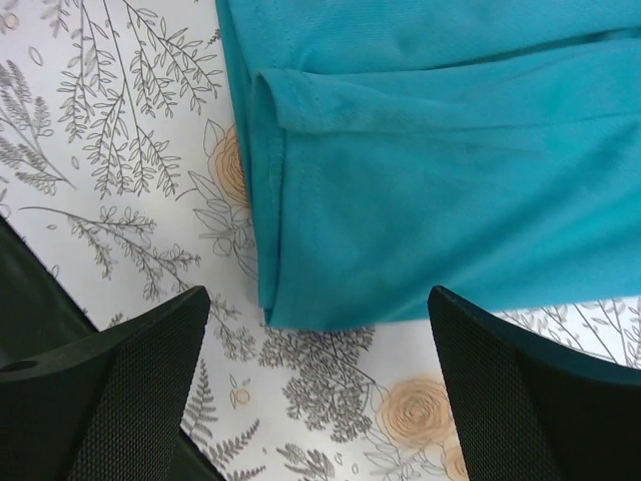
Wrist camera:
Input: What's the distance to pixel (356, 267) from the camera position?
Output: Approx. 17.6 centimeters
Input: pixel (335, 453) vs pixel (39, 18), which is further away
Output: Pixel (335, 453)
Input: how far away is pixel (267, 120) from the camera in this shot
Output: Approx. 16.1 centimeters
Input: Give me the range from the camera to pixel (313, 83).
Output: Approx. 15.7 centimeters
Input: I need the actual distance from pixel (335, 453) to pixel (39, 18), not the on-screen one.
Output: Approx. 24.6 centimeters
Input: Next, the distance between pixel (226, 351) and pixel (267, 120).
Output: Approx. 11.2 centimeters
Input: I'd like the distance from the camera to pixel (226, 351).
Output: Approx. 19.5 centimeters
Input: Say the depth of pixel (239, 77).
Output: Approx. 16.8 centimeters
